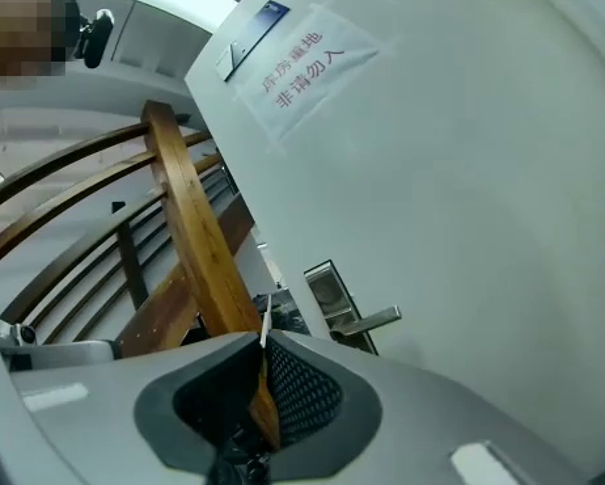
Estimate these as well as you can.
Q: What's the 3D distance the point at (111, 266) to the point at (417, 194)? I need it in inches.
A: I'd say 91.1 in.
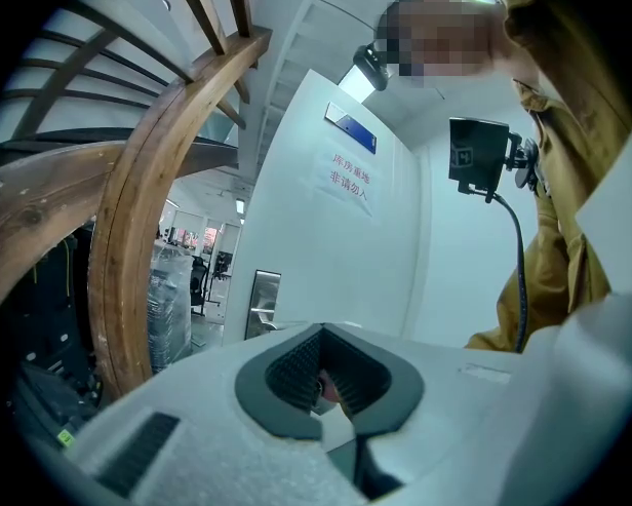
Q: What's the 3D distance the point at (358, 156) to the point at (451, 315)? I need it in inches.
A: I'd say 33.5 in.
